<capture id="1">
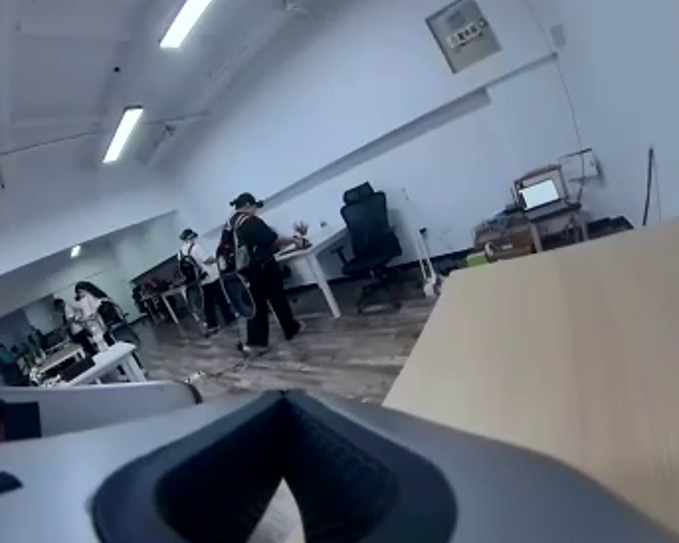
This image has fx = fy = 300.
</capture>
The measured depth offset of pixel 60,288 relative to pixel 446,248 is eighty-seven centimetres.
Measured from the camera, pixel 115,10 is one hundred fifty-eight centimetres away.
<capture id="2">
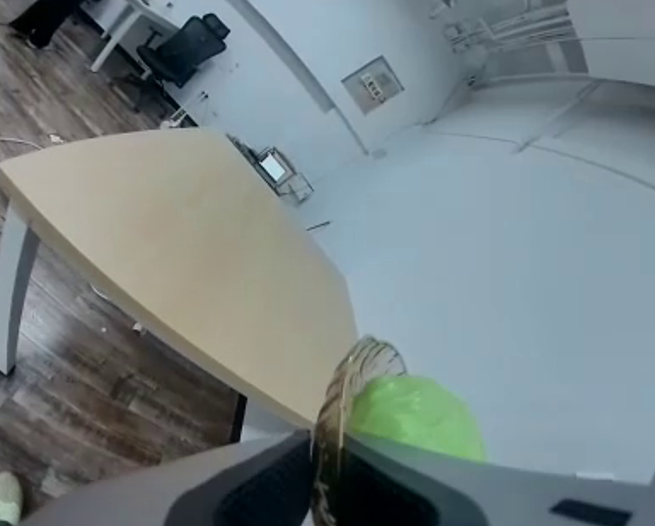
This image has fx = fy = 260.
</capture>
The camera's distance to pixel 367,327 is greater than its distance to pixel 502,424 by fifty-six centimetres.
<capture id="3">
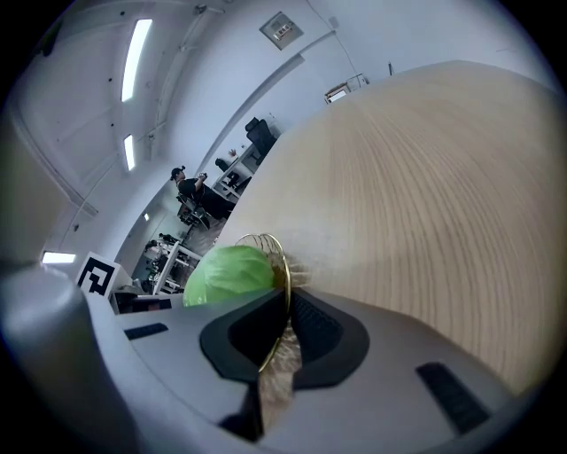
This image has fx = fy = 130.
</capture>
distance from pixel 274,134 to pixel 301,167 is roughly three hundred five centimetres
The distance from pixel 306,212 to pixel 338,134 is twenty-one centimetres.
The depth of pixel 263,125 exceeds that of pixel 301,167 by two hundred three centimetres.
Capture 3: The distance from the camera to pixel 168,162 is three hundred sixty-four centimetres.
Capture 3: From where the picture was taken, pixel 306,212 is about seventeen centimetres away.
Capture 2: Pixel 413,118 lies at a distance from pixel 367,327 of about two hundred eighty-five centimetres.
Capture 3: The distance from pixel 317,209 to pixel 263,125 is two hundred ninety-five centimetres.
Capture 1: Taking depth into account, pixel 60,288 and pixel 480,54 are six hundred ninety-five centimetres apart.
